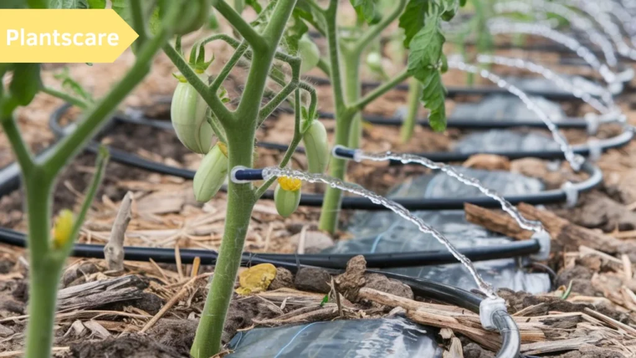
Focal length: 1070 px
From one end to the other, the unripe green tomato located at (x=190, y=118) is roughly 6.2 centimetres.
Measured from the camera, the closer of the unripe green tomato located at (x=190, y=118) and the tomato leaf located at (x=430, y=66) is the unripe green tomato.
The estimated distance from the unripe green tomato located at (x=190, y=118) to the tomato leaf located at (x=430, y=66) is 29.6 centimetres.
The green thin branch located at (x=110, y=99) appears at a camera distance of 69.7 centimetres.
